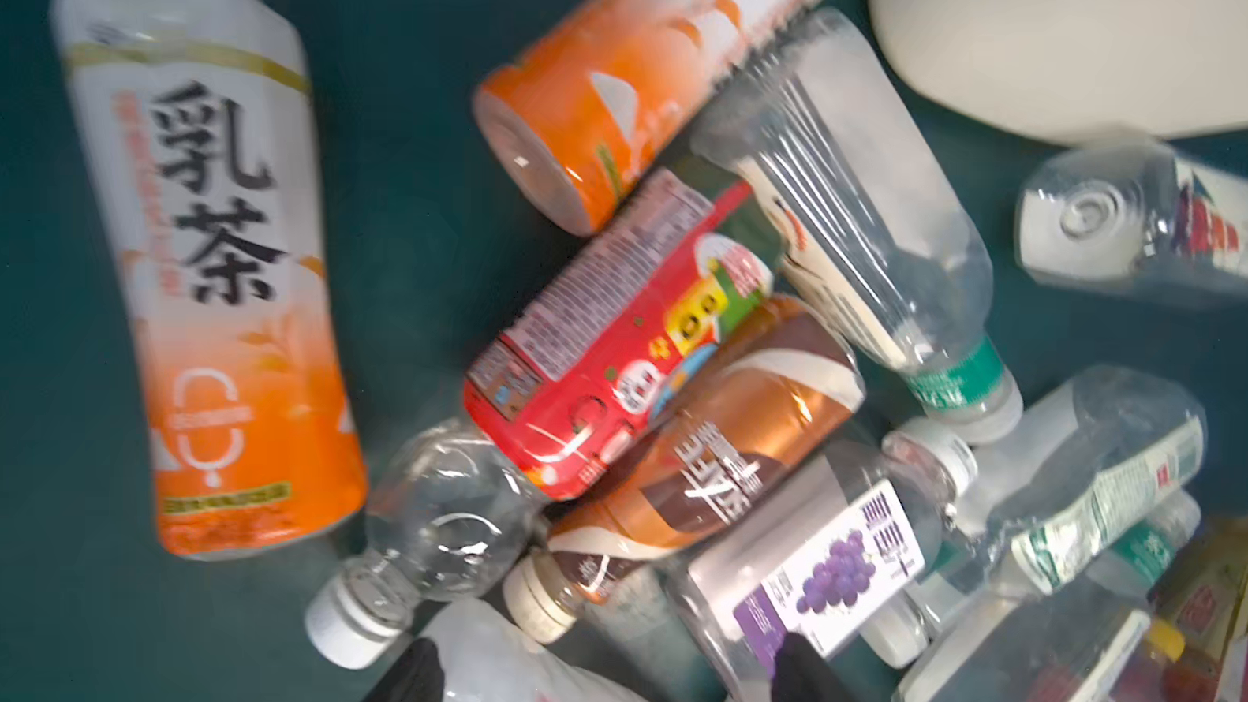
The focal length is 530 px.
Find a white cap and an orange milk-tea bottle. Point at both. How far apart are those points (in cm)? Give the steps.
White cap: at (344, 631), depth ≈ 18.1 cm
Orange milk-tea bottle: at (181, 59), depth ≈ 14.3 cm
Difference in the image plane ≈ 16.5 cm
Depth difference = 18.1 − 14.3 = 3.8 cm
Total distance = √(difference in the image plane² + depth difference²) = √(16.5² + 3.8²) = 16.9 cm
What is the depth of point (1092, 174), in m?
0.247
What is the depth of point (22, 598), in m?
0.187
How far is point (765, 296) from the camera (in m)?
0.203
